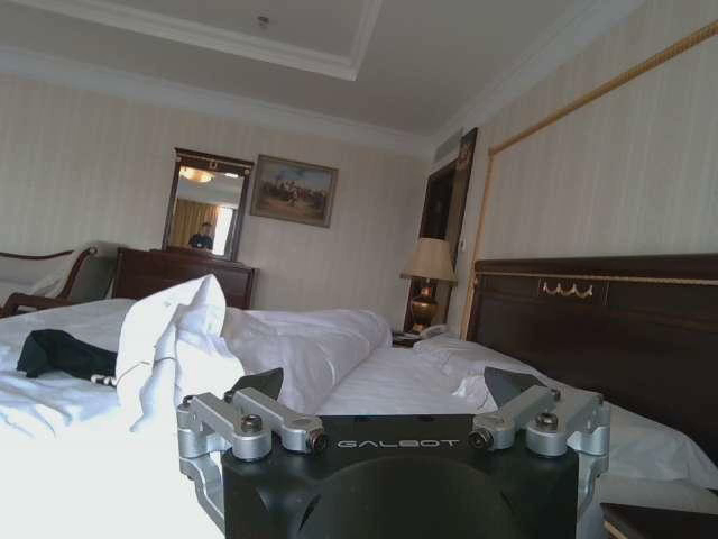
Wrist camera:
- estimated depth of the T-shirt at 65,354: 1.07 metres.
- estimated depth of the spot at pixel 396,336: 2.98 metres.
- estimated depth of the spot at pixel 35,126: 4.09 metres.
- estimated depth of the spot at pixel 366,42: 2.97 metres.
